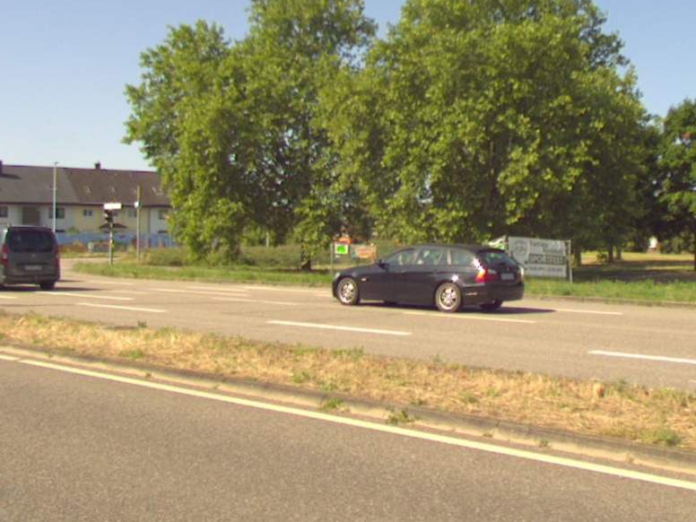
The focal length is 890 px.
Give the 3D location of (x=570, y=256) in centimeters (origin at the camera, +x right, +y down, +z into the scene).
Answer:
(854, -18, 3416)

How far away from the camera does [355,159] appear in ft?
129

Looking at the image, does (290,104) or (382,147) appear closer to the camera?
(382,147)

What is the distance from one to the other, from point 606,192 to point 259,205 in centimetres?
1756

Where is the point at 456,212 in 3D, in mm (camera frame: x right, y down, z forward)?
(4446, -1963, 36664)

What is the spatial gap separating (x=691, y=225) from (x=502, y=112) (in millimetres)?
26269

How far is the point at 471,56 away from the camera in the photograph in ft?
131

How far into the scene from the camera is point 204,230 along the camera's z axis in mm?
45130

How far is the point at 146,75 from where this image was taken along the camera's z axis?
50.3 metres

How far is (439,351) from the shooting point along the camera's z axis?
11150 mm

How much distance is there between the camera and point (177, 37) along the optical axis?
47019 millimetres

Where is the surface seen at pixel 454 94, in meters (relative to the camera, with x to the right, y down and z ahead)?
(4.25, -6.48, 35.37)

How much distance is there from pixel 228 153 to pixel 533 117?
58.2 ft

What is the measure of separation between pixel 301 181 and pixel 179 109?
890 cm

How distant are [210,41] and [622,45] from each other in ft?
68.1

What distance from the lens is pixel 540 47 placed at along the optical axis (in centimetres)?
3368

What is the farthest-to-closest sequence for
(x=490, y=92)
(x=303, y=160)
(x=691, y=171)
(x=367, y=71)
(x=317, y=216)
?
(x=691, y=171) → (x=303, y=160) → (x=317, y=216) → (x=367, y=71) → (x=490, y=92)

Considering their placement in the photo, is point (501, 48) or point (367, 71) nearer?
point (501, 48)

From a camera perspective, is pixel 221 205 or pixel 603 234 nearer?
pixel 603 234

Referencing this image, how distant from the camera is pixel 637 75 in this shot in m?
35.7

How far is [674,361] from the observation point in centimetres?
1041

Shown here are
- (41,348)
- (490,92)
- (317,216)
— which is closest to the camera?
(41,348)

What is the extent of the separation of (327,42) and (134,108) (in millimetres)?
11739
